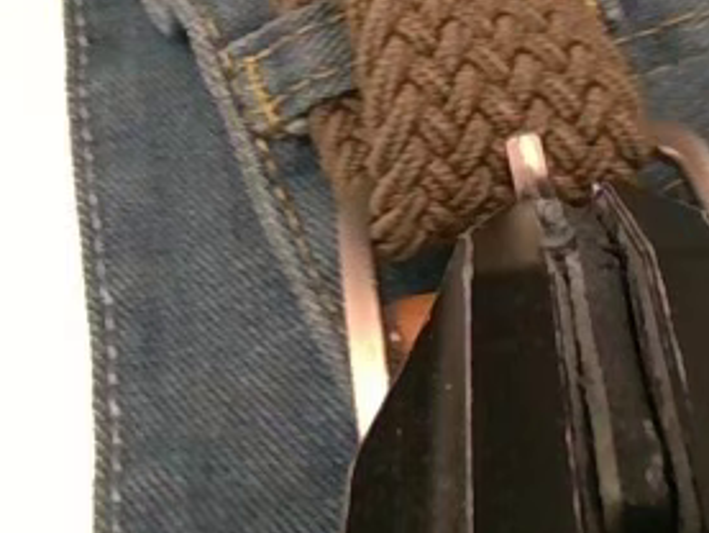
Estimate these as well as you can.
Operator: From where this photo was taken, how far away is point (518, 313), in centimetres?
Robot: 7.0 centimetres
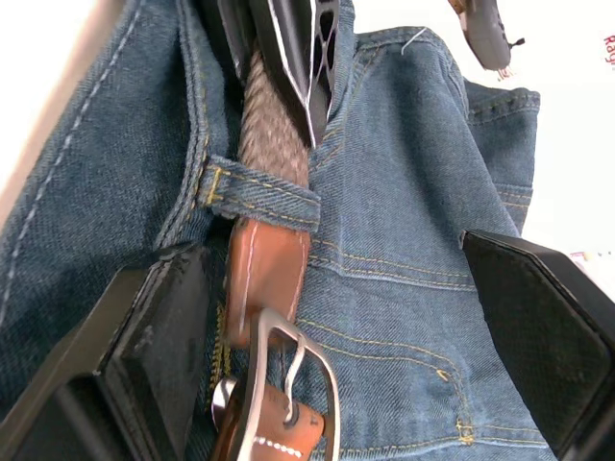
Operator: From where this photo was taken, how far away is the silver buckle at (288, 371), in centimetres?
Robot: 10.0 centimetres
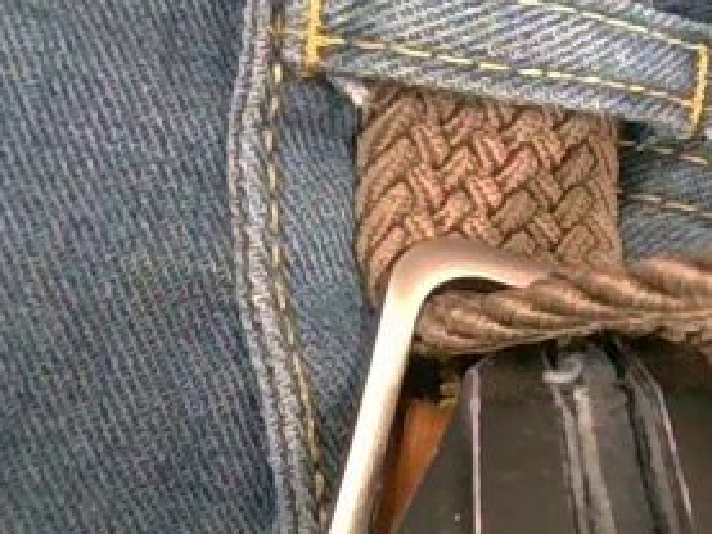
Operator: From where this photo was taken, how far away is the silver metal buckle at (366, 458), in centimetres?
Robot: 8.7 centimetres
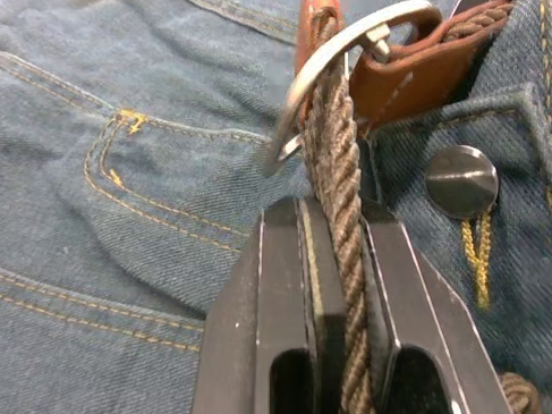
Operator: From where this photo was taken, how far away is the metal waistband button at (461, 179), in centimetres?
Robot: 9.3 centimetres
